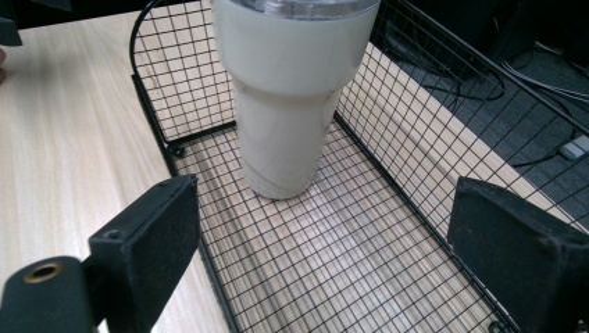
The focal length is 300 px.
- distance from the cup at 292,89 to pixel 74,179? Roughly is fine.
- about 26 centimetres
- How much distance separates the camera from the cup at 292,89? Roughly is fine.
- about 17 centimetres
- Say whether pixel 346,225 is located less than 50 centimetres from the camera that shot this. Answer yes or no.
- yes
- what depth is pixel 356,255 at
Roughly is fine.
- about 28 centimetres
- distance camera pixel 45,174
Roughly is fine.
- about 30 centimetres
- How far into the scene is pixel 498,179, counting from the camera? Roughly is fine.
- about 34 centimetres
